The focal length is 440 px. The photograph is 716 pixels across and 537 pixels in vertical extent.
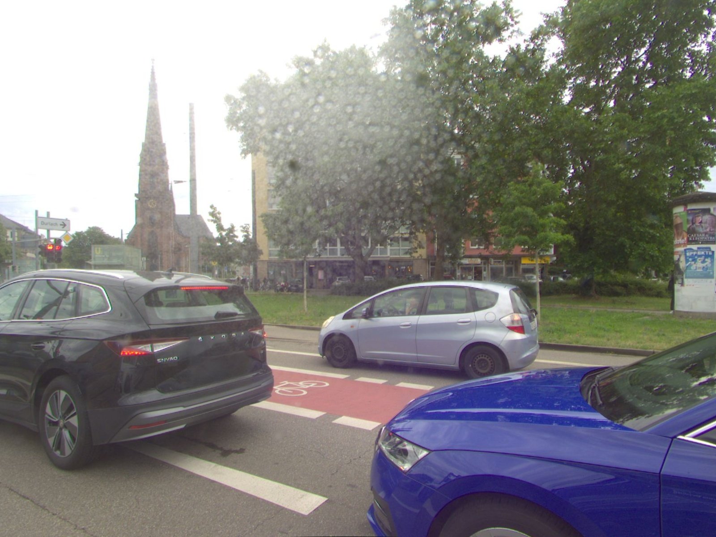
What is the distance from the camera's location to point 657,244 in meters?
22.9

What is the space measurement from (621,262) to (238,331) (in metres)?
25.3

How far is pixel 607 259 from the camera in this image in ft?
82.5

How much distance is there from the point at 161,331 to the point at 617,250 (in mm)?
26411

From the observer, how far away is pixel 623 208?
3080cm

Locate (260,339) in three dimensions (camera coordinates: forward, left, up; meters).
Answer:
(4.27, 0.96, -0.67)

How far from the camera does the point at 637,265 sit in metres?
23.0

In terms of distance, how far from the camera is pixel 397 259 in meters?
51.4

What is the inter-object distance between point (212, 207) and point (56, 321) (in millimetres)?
25689

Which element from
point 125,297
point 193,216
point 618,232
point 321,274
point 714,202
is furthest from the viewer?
point 321,274

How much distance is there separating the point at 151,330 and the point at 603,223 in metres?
27.5

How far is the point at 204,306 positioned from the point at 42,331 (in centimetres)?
141

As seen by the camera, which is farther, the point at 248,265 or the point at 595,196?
the point at 248,265

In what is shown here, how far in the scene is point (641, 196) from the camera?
80.8 feet

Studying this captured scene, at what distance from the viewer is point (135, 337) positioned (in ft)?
10.7

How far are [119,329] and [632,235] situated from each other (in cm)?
2726

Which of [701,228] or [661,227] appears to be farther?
[661,227]

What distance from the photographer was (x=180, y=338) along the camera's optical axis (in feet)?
11.4

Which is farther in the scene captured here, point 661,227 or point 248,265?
point 248,265

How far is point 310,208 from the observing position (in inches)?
751

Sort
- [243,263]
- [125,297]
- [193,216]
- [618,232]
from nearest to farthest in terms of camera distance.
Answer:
[125,297] → [193,216] → [618,232] → [243,263]

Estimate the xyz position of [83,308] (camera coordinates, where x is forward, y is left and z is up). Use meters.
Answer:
(3.77, 2.40, -0.33)

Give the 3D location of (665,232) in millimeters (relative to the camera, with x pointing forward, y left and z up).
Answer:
(23242, -15852, 1798)
